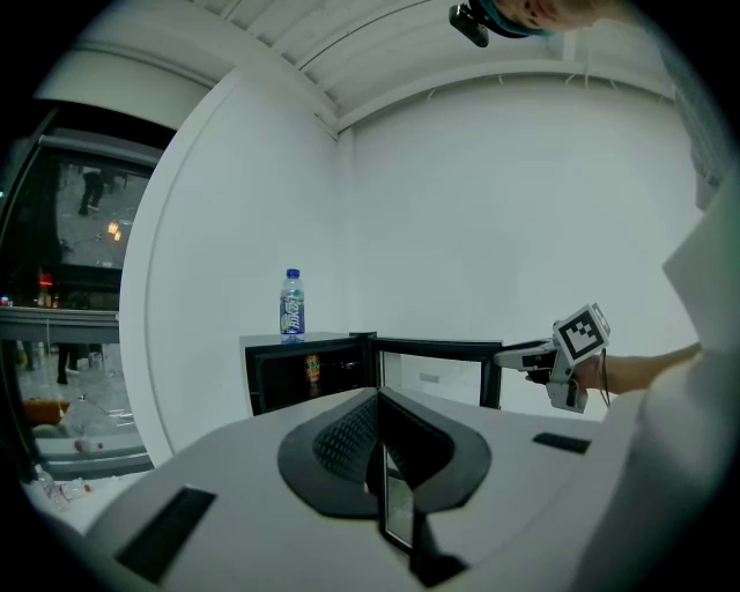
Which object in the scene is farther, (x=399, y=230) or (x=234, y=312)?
(x=399, y=230)

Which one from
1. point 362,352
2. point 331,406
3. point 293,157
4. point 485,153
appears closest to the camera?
point 331,406

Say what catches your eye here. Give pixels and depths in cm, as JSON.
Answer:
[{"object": "open fridge", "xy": [306, 372], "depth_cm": 58.7}, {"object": "door", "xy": [439, 347], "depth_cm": 38.1}]

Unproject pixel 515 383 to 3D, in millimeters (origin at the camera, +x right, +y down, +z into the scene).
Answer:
(617, 375, 594)

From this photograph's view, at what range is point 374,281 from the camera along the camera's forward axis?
996 mm

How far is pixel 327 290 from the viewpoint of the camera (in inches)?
40.57

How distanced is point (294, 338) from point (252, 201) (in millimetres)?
691

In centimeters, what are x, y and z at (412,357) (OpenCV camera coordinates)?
(10.5, 16.5, 45.8)

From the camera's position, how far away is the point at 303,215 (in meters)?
0.913

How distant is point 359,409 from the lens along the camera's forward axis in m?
0.082

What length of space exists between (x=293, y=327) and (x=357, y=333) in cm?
21.4

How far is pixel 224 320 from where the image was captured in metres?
0.545

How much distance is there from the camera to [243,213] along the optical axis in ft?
2.043

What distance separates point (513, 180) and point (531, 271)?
18.17 inches

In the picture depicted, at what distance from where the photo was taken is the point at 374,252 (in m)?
1.008

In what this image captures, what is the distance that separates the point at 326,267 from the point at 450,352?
2.866 feet

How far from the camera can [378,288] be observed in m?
0.978

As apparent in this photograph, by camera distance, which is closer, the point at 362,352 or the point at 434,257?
the point at 362,352
